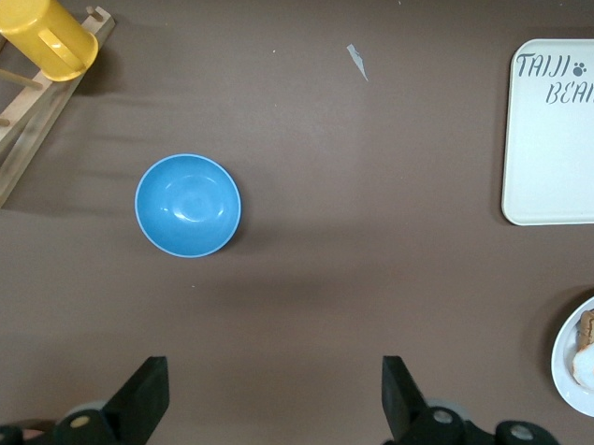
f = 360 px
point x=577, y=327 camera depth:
55.7 cm.
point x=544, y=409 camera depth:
59.7 cm.
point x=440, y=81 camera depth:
51.2 cm.
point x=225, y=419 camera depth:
56.8 cm.
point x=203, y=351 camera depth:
55.0 cm.
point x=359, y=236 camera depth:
53.7 cm.
